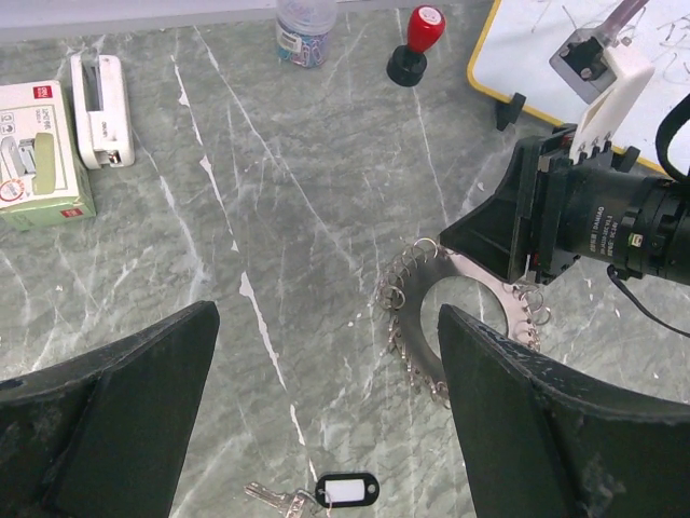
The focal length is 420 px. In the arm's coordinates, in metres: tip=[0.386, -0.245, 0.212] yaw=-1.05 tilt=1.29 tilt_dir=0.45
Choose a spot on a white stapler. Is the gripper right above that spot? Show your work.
White stapler: pixel (100, 97)
Going straight down, the gripper lands at: (288, 386)
Error right in the image ≈ -0.175 m
Error up in the image ≈ 0.222 m
Image right, in the arm's axes = (cos(yaw), sin(yaw)) = (cos(-1.05), sin(-1.05)) = (0.498, -0.867)
Image up, in the arm's axes = (-sin(yaw), cos(yaw)) = (0.867, 0.498)
Move = error right * image right + error up * image up = -0.175 * (0.498, -0.867) + 0.222 * (0.867, 0.498) = (0.105, 0.262) m
Goal = tip + move = (0.386, -0.245) + (0.105, 0.262) = (0.491, 0.017) m
Length of the move = sqrt(0.105^2 + 0.262^2) = 0.282 m
Lined up (within 0.02 m)? 0.282 >= 0.02, so no
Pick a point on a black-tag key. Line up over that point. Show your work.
Black-tag key: pixel (345, 491)
Going straight down, the gripper lands at: (288, 386)
Error right in the image ≈ 0.047 m
Error up in the image ≈ -0.073 m
Image right, in the arm's axes = (cos(yaw), sin(yaw)) = (cos(-1.05), sin(-1.05)) = (0.498, -0.867)
Image up, in the arm's axes = (-sin(yaw), cos(yaw)) = (0.867, 0.498)
Move = error right * image right + error up * image up = 0.047 * (0.498, -0.867) + (-0.073) * (0.867, 0.498) = (-0.040, -0.077) m
Goal = tip + move = (0.386, -0.245) + (-0.040, -0.077) = (0.346, -0.322) m
Length of the move = sqrt((-0.040)^2 + (-0.077)^2) = 0.087 m
Lined up to begin with (within 0.02 m)? 0.087 >= 0.02, so no
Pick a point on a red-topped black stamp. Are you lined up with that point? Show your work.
Red-topped black stamp: pixel (415, 44)
Going straight down, the gripper lands at: (288, 386)
Error right in the image ≈ 0.103 m
Error up in the image ≈ 0.330 m
Image right, in the arm's axes = (cos(yaw), sin(yaw)) = (cos(-1.05), sin(-1.05)) = (0.498, -0.867)
Image up, in the arm's axes = (-sin(yaw), cos(yaw)) = (0.867, 0.498)
Move = error right * image right + error up * image up = 0.103 * (0.498, -0.867) + 0.330 * (0.867, 0.498) = (0.337, 0.075) m
Goal = tip + move = (0.386, -0.245) + (0.337, 0.075) = (0.723, -0.170) m
Length of the move = sqrt(0.337^2 + 0.075^2) = 0.345 m
Lined up (within 0.02 m)? 0.345 >= 0.02, so no
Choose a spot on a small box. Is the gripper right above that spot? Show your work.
Small box: pixel (38, 141)
Going straight down, the gripper lands at: (288, 386)
Error right in the image ≈ -0.201 m
Error up in the image ≈ 0.162 m
Image right, in the arm's axes = (cos(yaw), sin(yaw)) = (cos(-1.05), sin(-1.05)) = (0.498, -0.867)
Image up, in the arm's axes = (-sin(yaw), cos(yaw)) = (0.867, 0.498)
Move = error right * image right + error up * image up = -0.201 * (0.498, -0.867) + 0.162 * (0.867, 0.498) = (0.040, 0.255) m
Goal = tip + move = (0.386, -0.245) + (0.040, 0.255) = (0.426, 0.010) m
Length of the move = sqrt(0.040^2 + 0.255^2) = 0.258 m
Lined up (within 0.02 m)? 0.258 >= 0.02, so no
